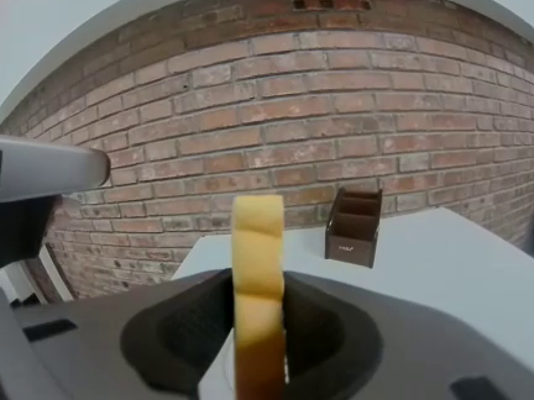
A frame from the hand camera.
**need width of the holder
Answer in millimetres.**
~103 mm.

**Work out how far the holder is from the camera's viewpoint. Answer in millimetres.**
~351 mm.

